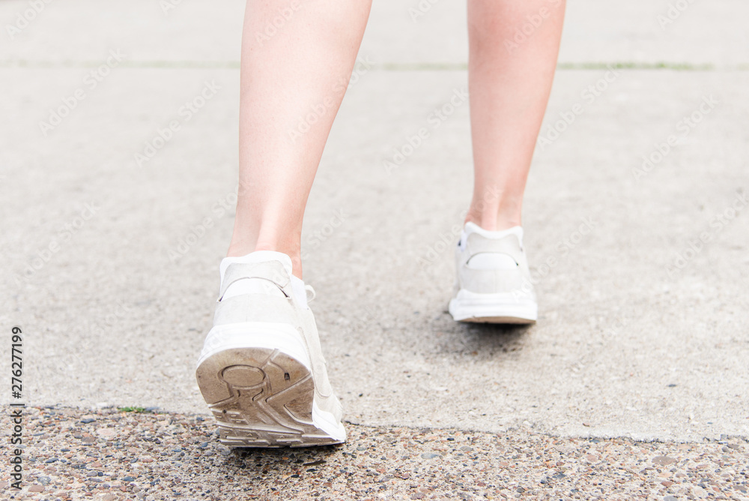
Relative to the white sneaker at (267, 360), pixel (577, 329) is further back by 37.7 centimeters.
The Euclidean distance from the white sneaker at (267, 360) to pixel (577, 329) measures 48.6 centimeters.
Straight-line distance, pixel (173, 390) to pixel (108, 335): 15.7 centimeters.
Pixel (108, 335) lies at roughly 120.8 centimeters from the camera.
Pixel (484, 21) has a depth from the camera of 112.9 centimeters.
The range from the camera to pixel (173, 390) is 109.0 centimeters.
